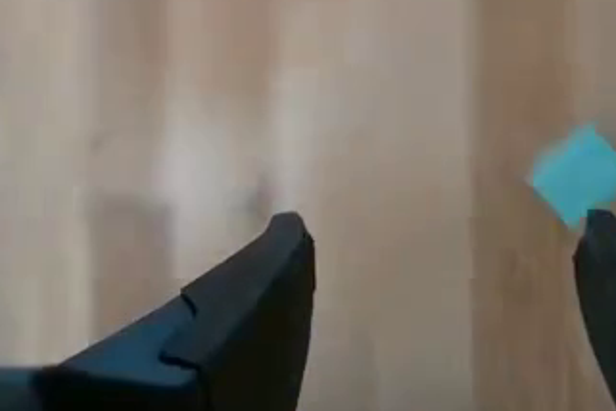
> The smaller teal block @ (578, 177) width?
Looks like 38 mm.
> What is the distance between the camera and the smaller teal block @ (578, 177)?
Estimated at 273 mm.
